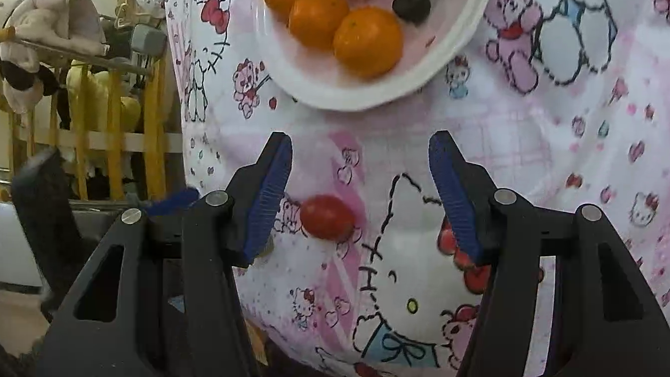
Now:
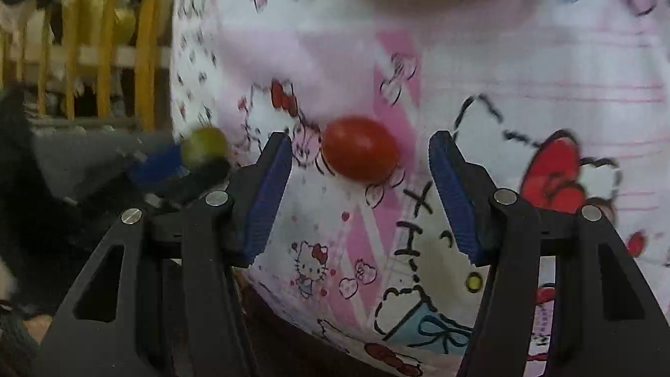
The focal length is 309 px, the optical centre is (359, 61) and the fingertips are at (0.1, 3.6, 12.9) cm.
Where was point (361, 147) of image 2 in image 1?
[325, 216]
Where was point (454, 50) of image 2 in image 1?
[382, 143]
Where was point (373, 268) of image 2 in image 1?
[347, 302]
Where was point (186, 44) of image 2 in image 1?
[195, 144]
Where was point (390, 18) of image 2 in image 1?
[337, 124]
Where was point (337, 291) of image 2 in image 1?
[324, 322]
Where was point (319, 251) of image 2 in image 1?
[308, 294]
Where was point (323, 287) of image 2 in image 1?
[314, 320]
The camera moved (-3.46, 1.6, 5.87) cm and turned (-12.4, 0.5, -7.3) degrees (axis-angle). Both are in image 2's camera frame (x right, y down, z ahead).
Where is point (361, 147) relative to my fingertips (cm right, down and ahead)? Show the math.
In image 1: (325, 216)
Lens distortion: too large to triangulate
Estimated depth ≈ 13.8 cm
Right of the camera = (x − centre x) × depth ÷ focal length = (361 − 359) × 13.8 ÷ 309 = 0.1 cm
Down from the camera = (y − centre y) × depth ÷ focal length = (147 − 61) × 13.8 ÷ 309 = 3.8 cm
Offset = (right, down, depth) − fingertips = (0.1, 3.8, 13.8) − (0.1, 3.6, 12.9) = (0.0, 0.2, 0.9) cm
Between the fingers? maybe
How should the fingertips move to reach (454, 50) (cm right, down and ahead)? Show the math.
In image 1: (382, 143)
Lens distortion: small
Corrected for the turn = (382, 143) rotated by (12.4, -0.5, 7.3) degrees = (372, 76)
Parallax in x = 372 − 454 = -82 px
Pixels from centre = 372 − 359 = 13 px
Depth = (focal length × move right − pixels from centre × move ahead) ÷ parallax = (309 × (-3.46) − 13 × 5.87) ÷ (-82) = (-1069.14 − 76.31) ÷ (-82) = -1145.45 ÷ (-82) = 14.0 cm
Right of the camera = (x − centre x) × depth ÷ focal length = (454 − 359) × 14.0 ÷ 309 = 4.3 cm
Down from the camera = (y − centre y) × depth ÷ focal length = (50 − 61) × 14.0 ÷ 309 = -0.5 cm
Offset = (right, down, depth) − fingertips = (4.3, -0.5, 14.0) − (0.1, 3.6, 12.9) = (4.2, -4.1, 1.1) cm
Between the fingers? no
